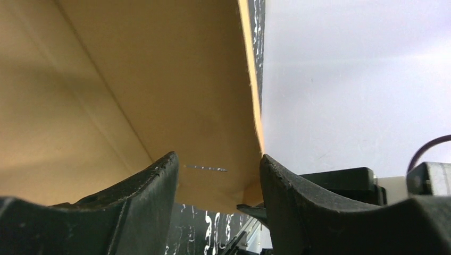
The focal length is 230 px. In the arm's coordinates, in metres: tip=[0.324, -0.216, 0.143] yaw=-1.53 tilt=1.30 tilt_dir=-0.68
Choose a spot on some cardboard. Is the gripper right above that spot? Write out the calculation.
Cardboard: at (128, 87)
Going straight down, the gripper lands at: (83, 146)
Offset right in the image ≈ 0.019 m
Offset up in the image ≈ 0.050 m
Image right, in the arm's axes = (cos(yaw), sin(yaw)) = (cos(-1.53), sin(-1.53)) = (0.041, -0.999)
Image up, in the arm's axes = (-sin(yaw), cos(yaw)) = (0.999, 0.041)
Move = offset right × image right + offset up × image up = 0.019 × (0.041, -0.999) + 0.050 × (0.999, 0.041) = (0.051, -0.017) m
Target = tip + move = (0.324, -0.216) + (0.051, -0.017) = (0.375, -0.233) m
Length of the move = √(0.051² + (-0.017)²) = 0.054 m
Lined up (within 0.02 m)? 0.054 ≥ 0.02, so no
